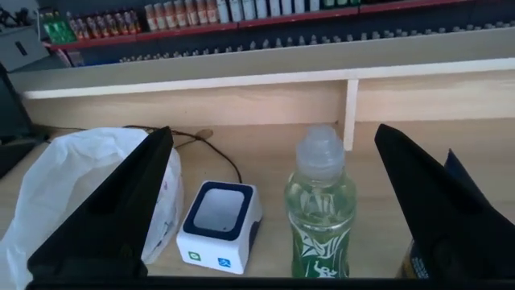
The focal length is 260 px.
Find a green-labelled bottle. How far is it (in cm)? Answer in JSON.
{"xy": [319, 211], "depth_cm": 22.6}
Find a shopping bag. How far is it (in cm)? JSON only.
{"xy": [72, 189], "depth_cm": 53.9}
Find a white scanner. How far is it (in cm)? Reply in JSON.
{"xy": [219, 221], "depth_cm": 36.7}
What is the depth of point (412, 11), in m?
1.687
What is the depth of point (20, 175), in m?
0.649
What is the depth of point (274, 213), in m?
0.440
